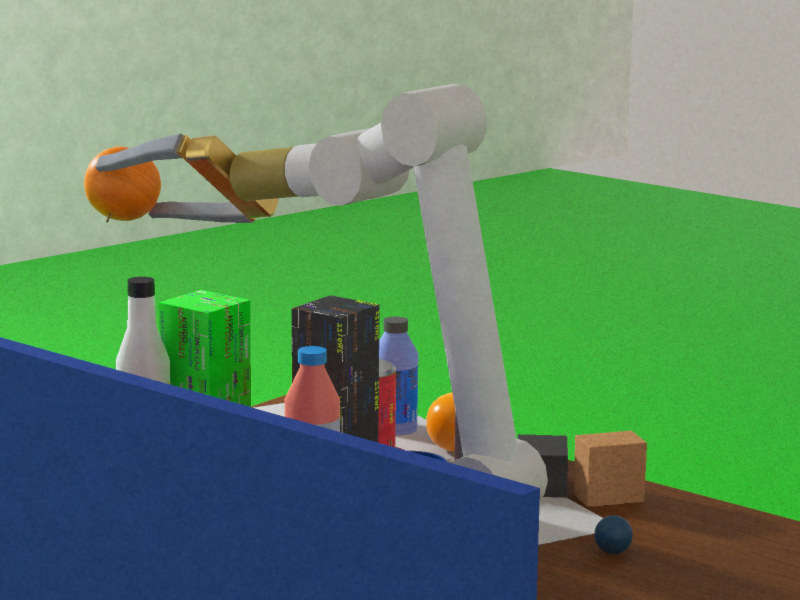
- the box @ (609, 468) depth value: 7.3 ft
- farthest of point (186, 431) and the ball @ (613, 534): The ball @ (613, 534)
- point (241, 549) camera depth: 5.2 ft
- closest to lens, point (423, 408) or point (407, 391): Point (407, 391)
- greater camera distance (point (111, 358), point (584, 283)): Point (584, 283)
